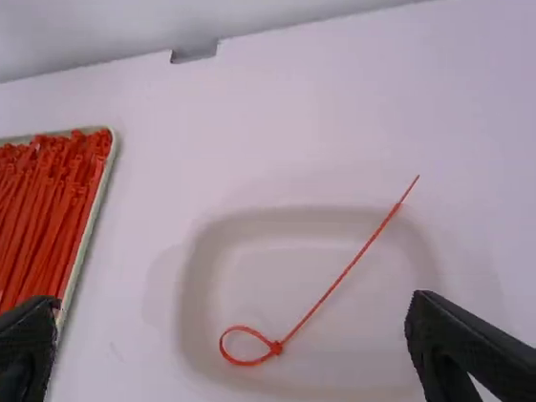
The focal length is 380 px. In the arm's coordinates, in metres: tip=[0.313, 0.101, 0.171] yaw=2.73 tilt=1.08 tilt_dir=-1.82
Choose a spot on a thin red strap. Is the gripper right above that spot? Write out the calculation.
Thin red strap: at (275, 347)
Going straight down, the gripper lands at: (320, 389)
Gap right in the picture ≈ -0.029 m
Gap up in the picture ≈ 0.029 m
Picture right, in the arm's axes = (cos(yaw), sin(yaw)) = (cos(2.73), sin(2.73)) = (-0.916, 0.400)
Picture up, in the arm's axes = (-sin(yaw), cos(yaw)) = (-0.400, -0.916)
Move = gap right × picture right + gap up × picture up = -0.029 × (-0.916, 0.400) + 0.029 × (-0.400, -0.916) = (0.015, -0.038) m
New position = tip + move = (0.313, 0.101) + (0.015, -0.038) = (0.328, 0.063) m
Distance to move = √(0.015² + (-0.038)²) = 0.041 m
Lined up (within 0.02 m)? 0.041 ≥ 0.02, so no
